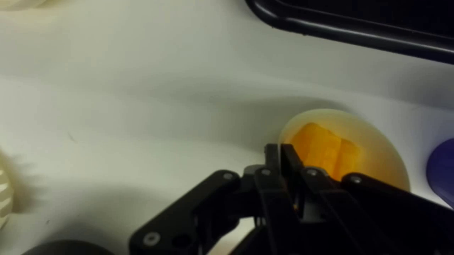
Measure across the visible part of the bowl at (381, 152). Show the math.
Actual size ≈ 9.1 cm
Edge pixels: (289, 121), (408, 176)
Size in the image = sqrt((408 - 289)^2 + (176 - 121)^2) = 131 px
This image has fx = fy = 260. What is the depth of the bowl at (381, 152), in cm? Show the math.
Distance = focal length * actual size / size in the image = 260 * 9.1 / 131 = 18.1 cm
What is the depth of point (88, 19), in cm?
18.5
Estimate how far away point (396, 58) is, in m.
0.19
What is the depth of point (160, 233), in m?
0.09
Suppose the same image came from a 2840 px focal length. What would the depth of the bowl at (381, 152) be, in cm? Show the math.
Distance = focal length * actual size / size in the image = 2840 * 9.1 / 131 = 197.3 cm
